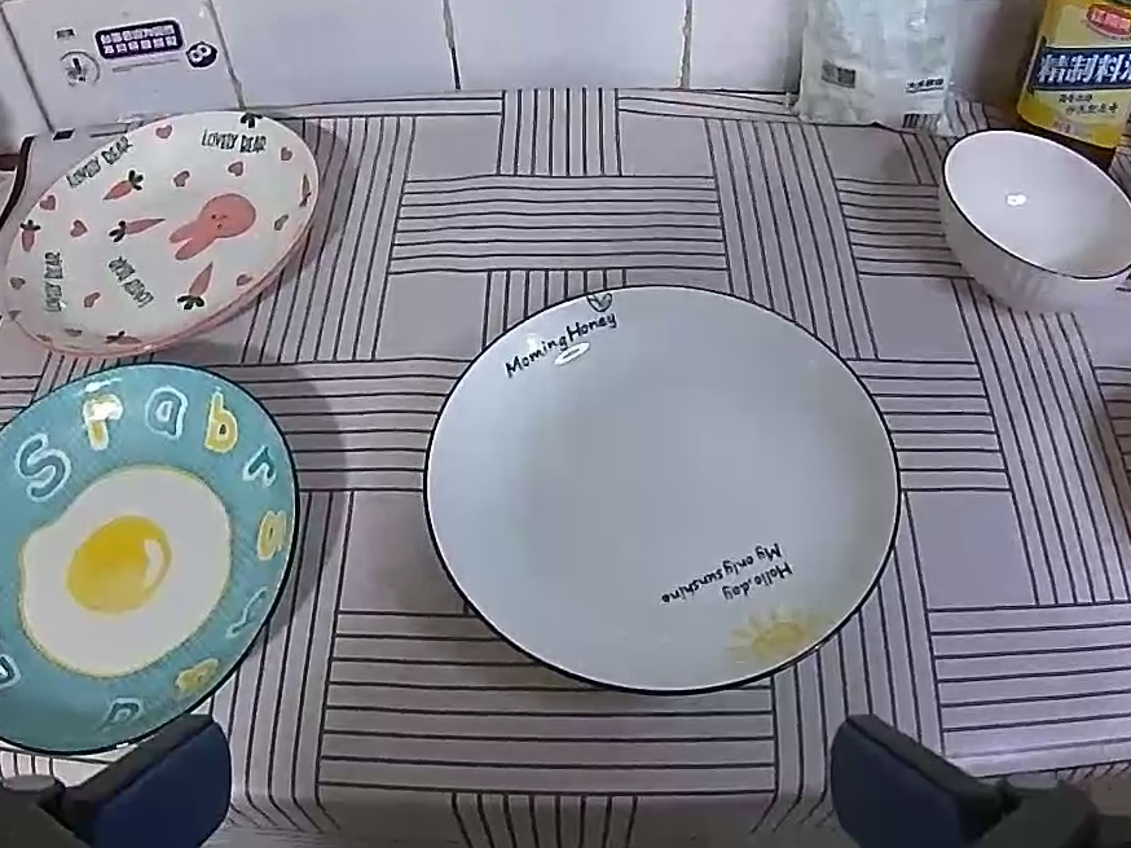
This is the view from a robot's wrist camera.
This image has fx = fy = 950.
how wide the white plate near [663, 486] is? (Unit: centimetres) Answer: 19.9 cm.
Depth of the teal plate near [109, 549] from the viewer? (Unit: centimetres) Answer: 41.5 cm.
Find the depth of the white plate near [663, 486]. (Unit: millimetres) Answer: 404 mm.
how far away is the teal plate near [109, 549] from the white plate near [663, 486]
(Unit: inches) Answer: 10.0 in.
